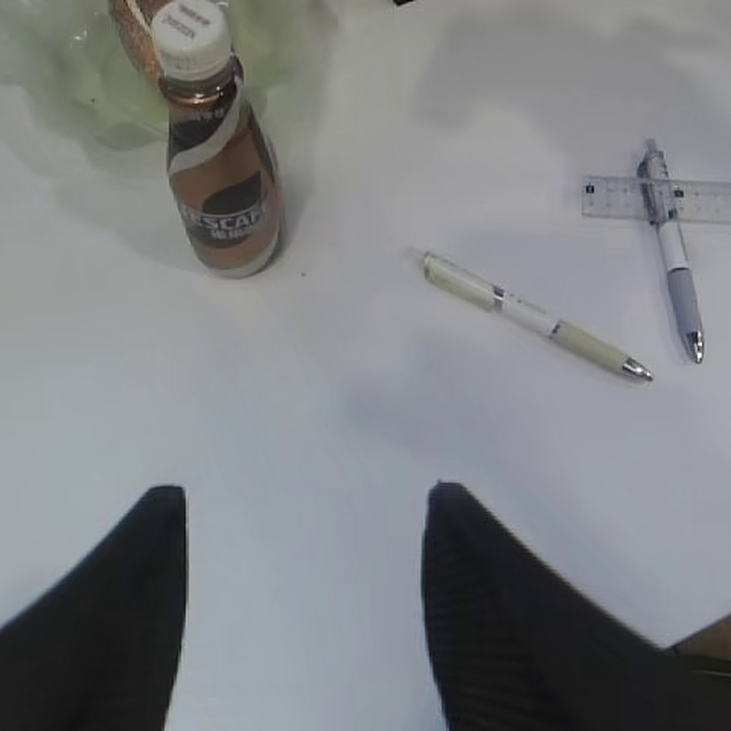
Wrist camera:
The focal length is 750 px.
### Check: the beige pen at (460, 282) lies to the left of the end effector?
nope

### Check: the coffee bottle at (223, 174) lies to the left of the end effector?
yep

### Check: the white-grey pen at (660, 198) lies to the left of the end effector?
nope

### I'd like to know the vertical offset, gripper frame, from my fingers' line to the coffee bottle at (223, 174). A rough figure will do.
18 millimetres up

### Give the along-axis distance from the fingertip plane to the coffee bottle at (223, 174). A rough figure will do.
266 millimetres

### How far does the TCP still need to travel forward to reach the level of the beige pen at (460, 282)? A rough figure will do.
307 millimetres

